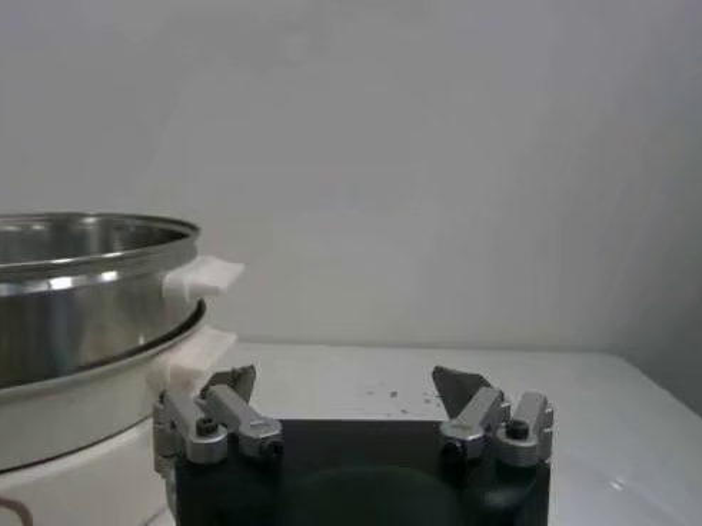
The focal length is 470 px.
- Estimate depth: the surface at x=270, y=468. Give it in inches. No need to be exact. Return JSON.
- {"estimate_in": 6}
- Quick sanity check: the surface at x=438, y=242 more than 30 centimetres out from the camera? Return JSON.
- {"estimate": true}
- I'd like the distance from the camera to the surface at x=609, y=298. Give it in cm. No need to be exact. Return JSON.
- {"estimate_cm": 71}
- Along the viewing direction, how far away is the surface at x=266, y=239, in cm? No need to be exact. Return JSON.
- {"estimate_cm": 70}
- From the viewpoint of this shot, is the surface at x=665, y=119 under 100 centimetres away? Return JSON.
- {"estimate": true}
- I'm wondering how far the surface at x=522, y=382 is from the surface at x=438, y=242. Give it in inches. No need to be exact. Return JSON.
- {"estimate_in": 9}
